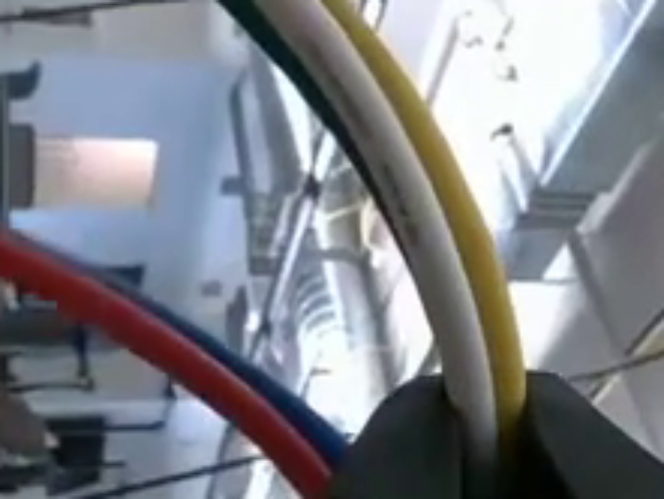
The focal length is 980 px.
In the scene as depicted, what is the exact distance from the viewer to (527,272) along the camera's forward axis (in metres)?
4.029

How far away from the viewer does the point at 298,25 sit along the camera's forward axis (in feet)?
0.286

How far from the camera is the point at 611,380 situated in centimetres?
368.0

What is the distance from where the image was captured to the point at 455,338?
0.092 meters

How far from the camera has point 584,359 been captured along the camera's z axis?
388.8 cm

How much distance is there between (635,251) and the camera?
3.541 m

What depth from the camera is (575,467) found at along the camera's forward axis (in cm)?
7.8

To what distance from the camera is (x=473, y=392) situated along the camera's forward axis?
9.2cm
